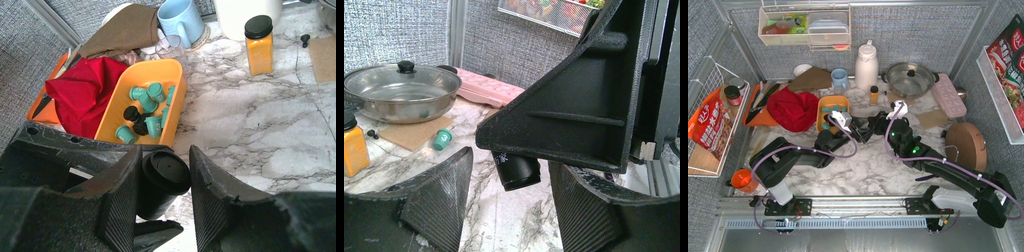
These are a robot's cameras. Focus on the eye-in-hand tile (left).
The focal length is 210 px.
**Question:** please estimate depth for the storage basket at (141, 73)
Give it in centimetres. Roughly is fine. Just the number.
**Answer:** 50

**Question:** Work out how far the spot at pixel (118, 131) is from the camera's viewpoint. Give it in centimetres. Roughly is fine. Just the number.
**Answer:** 45

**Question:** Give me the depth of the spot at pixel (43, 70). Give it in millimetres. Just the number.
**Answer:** 748

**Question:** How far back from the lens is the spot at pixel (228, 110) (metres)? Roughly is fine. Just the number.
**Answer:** 0.41

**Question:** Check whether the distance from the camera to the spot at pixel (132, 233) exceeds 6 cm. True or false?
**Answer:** True

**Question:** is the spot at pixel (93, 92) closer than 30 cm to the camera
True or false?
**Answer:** False

